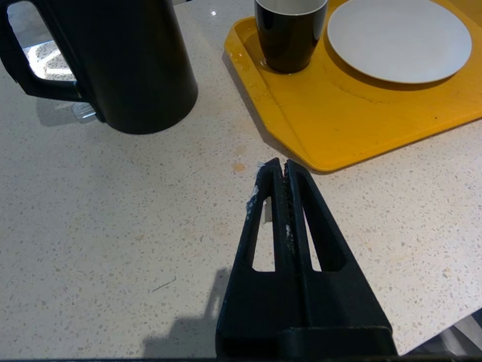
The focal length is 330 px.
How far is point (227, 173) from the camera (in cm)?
38.2
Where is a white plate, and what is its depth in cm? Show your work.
Location: (400, 39)
Opposite edges: (330, 41), (471, 41)
Size in the image = 471 - 330 = 141 px
Real size: about 19.8 cm
Depth = focal length * real size / size in the image = 330 * 19.8 / 141 = 46.3 cm
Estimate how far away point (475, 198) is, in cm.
35.6
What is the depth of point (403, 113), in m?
0.418
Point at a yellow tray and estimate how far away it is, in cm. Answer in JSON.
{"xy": [342, 116], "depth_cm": 41.9}
